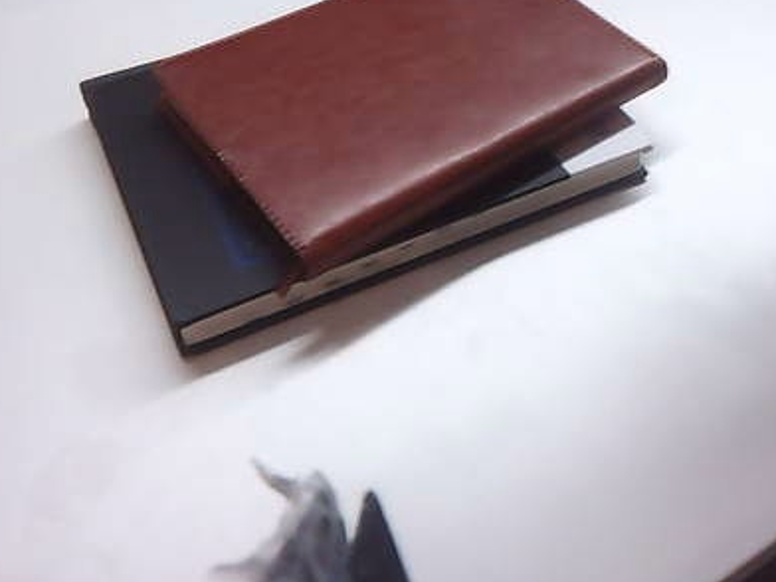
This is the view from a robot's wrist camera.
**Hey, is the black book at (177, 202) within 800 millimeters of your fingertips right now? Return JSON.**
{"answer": true}

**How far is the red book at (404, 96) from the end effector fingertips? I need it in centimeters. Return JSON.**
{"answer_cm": 34.6}

